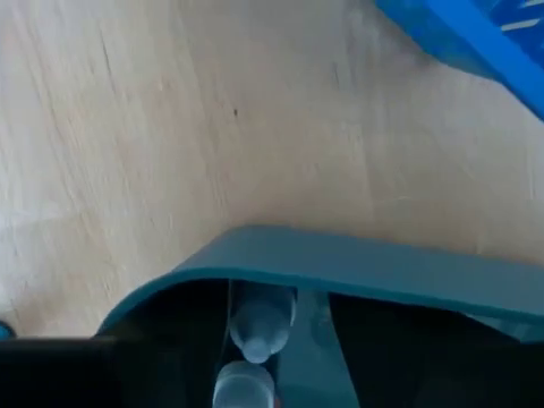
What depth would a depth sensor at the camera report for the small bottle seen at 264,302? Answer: 10 centimetres.
